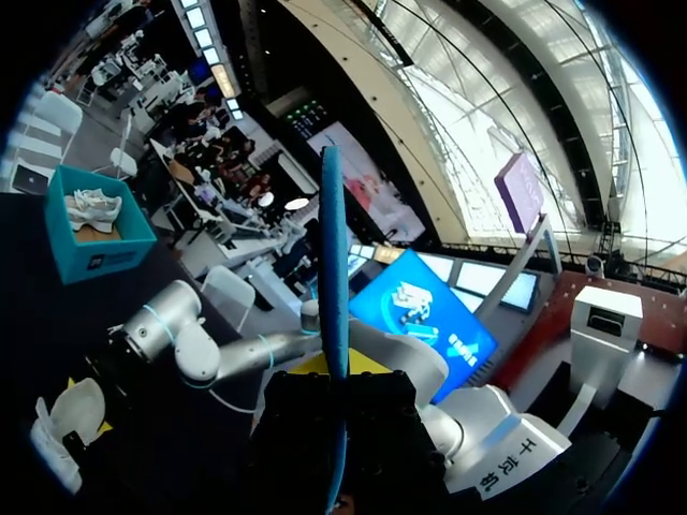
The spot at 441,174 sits 16.8 feet from the camera.
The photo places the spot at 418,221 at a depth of 20.0 feet.
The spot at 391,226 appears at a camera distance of 19.7 feet.
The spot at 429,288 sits 5.0 feet from the camera.
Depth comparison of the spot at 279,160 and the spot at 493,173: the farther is the spot at 279,160.
